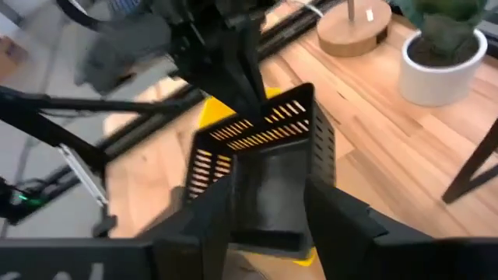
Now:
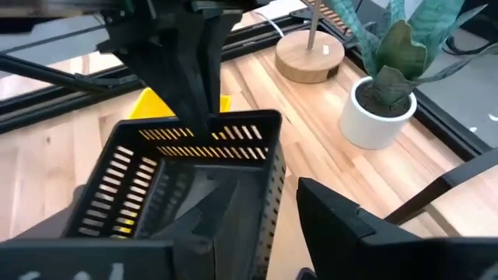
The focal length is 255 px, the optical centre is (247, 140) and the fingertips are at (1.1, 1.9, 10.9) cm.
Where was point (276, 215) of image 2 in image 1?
[334, 180]
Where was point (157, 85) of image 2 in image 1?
[216, 92]
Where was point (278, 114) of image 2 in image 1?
[311, 84]
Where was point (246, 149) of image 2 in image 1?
[296, 124]
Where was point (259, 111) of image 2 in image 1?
[297, 87]
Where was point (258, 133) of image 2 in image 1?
[301, 106]
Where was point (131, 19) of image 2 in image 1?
[189, 50]
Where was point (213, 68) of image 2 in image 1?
[253, 65]
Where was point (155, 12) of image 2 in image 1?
[203, 40]
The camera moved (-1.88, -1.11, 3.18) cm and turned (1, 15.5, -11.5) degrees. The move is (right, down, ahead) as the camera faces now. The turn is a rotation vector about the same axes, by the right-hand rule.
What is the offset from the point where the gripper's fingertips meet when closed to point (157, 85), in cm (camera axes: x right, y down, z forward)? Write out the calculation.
In image 1: (216, 92)
Lens distortion: small
Corrected for the turn = (216, 92) rotated by (-1, -15.5, 11.5) degrees = (153, 81)
Disparity in x = 153 - 157 = -4 px, too small to triangulate
Depth: about 15.2 cm
Right of the camera = (x - centre x) * depth / focal length = (157 - 247) * 15.2 / 255 = -5.4 cm
Down from the camera = (y - centre y) * depth / focal length = (85 - 140) * 15.2 / 255 = -3.3 cm
Offset = (right, down, depth) - fingertips = (-5.4, -3.3, 15.2) - (1.1, 1.9, 10.9) = (-6.5, -5.2, 4.3) cm
Would the fingertips close on that exact spot? no
